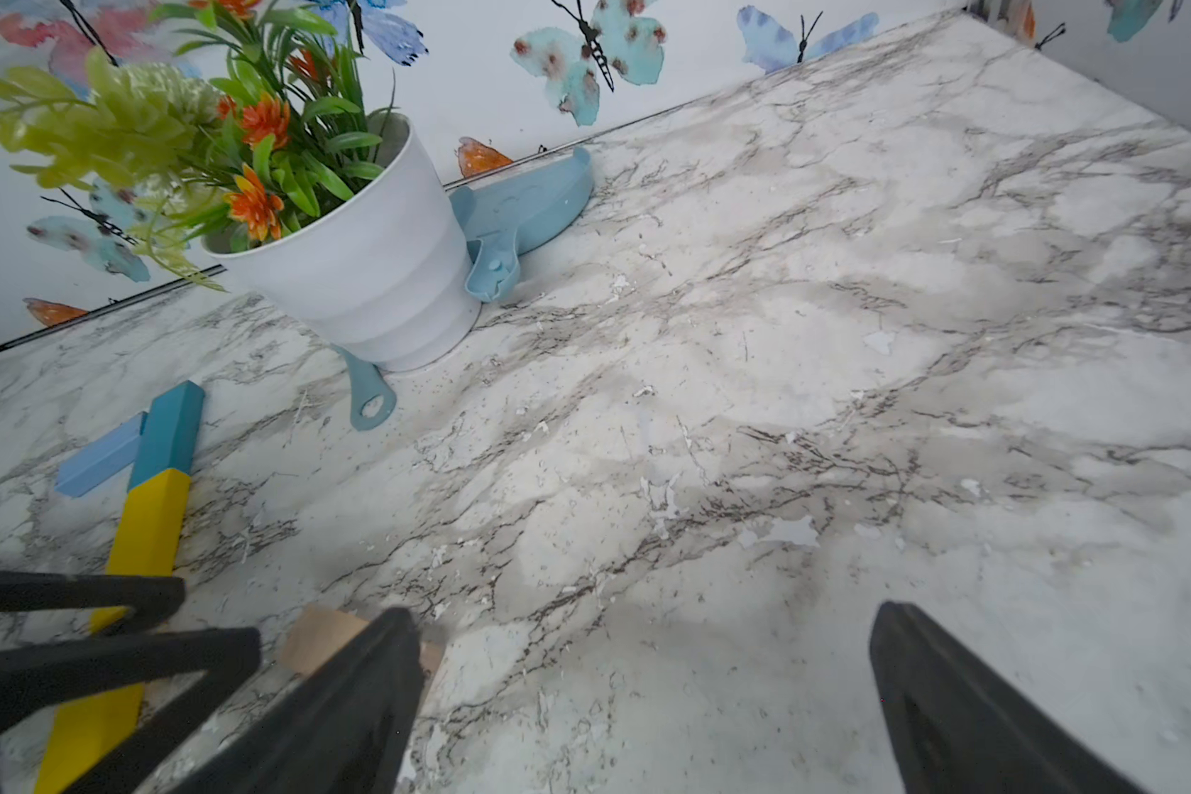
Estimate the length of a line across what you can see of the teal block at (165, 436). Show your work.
Real size ≈ 3.9 cm
Opposite edges: (142, 432), (195, 441)
Apparent size = √((195 - 142)² + (441 - 432)²) = 54 px
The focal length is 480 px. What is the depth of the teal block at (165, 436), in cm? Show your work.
Depth = focal length · real size / apparent size = 480 · 3.9 / 54 = 34.7 cm
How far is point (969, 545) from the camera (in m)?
0.183
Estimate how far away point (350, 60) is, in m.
0.252
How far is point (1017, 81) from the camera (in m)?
0.345
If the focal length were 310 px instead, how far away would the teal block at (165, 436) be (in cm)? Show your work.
Depth = focal length · real size / apparent size = 310 · 3.9 / 54 = 22.4 cm
